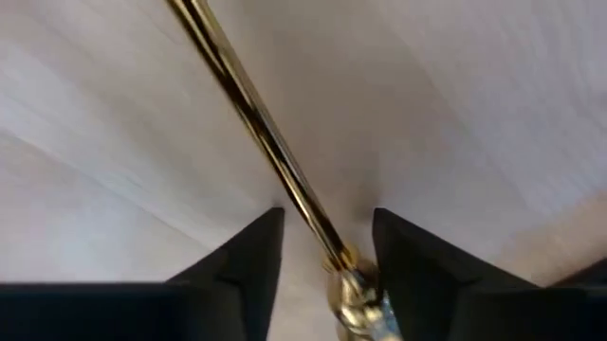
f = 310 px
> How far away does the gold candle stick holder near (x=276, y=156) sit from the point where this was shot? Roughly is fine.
9 centimetres
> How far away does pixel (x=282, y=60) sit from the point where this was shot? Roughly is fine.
8 centimetres
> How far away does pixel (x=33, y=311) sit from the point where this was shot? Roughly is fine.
3 centimetres
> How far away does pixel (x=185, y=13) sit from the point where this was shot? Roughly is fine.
7 centimetres
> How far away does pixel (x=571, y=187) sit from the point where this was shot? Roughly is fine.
10 centimetres
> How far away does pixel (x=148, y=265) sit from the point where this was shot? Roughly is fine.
12 centimetres
